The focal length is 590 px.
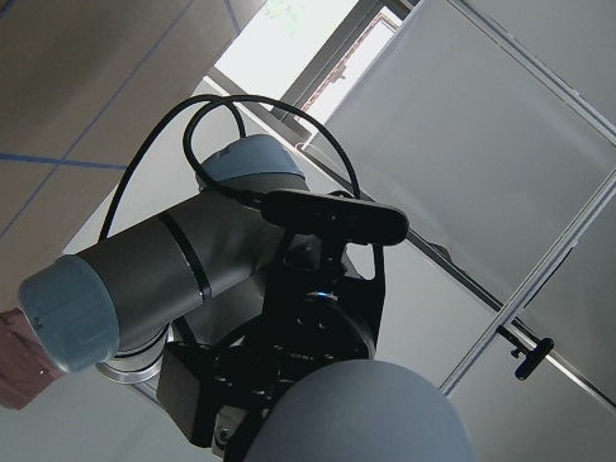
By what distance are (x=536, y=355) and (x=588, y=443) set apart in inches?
67.16

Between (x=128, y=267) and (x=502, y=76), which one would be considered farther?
(x=502, y=76)

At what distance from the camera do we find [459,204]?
259.8cm

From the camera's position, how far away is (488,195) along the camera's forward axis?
259.4 centimetres

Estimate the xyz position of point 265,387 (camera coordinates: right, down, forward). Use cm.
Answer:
(-1.9, 7.1, 26.9)

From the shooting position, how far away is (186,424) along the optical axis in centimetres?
26.8

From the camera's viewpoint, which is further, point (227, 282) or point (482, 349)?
point (482, 349)

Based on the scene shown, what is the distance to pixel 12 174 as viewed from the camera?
826 millimetres

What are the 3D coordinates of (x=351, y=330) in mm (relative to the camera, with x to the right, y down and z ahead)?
(24, 55, 322)

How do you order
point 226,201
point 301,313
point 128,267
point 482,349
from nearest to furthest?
point 301,313 → point 128,267 → point 226,201 → point 482,349

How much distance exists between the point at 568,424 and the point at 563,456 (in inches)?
5.96

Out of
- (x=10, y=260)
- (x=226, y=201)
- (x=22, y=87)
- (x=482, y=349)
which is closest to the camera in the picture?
(x=226, y=201)

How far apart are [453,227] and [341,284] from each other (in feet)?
7.678

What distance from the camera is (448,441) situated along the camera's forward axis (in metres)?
0.190

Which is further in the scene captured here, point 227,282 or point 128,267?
point 227,282

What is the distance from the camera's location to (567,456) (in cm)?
267.0

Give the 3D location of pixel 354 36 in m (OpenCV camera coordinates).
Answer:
(0.215, -0.908, 2.705)

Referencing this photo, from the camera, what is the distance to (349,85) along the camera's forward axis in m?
2.739

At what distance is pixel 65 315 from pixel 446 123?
236.0cm

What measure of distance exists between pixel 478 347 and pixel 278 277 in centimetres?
113.0

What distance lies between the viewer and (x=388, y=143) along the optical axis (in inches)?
101.29

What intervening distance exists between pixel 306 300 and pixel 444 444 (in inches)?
6.46

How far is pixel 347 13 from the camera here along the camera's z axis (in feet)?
8.916
